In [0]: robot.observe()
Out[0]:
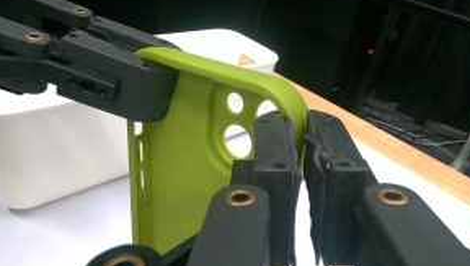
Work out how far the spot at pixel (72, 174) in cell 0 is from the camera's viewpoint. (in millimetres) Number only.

292

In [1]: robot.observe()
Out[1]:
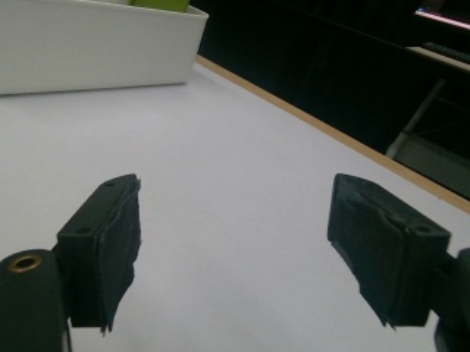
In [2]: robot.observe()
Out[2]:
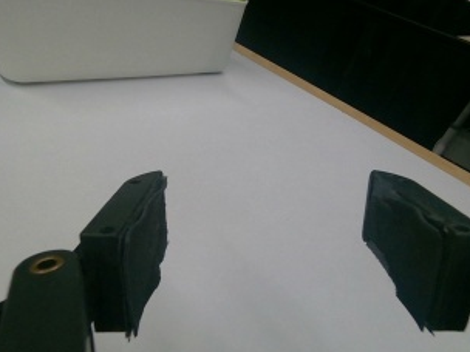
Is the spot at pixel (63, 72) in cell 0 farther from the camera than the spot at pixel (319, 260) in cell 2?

no

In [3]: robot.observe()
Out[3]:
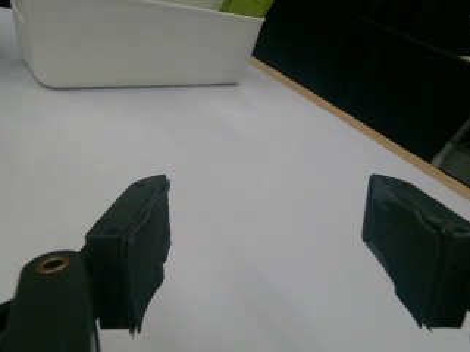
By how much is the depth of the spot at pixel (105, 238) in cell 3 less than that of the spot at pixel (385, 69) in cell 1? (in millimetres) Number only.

1654

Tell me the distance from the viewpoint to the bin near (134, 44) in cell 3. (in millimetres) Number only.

330

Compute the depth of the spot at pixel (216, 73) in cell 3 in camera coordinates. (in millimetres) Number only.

425

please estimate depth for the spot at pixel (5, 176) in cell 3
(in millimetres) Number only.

214

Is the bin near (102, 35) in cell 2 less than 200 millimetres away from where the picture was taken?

no

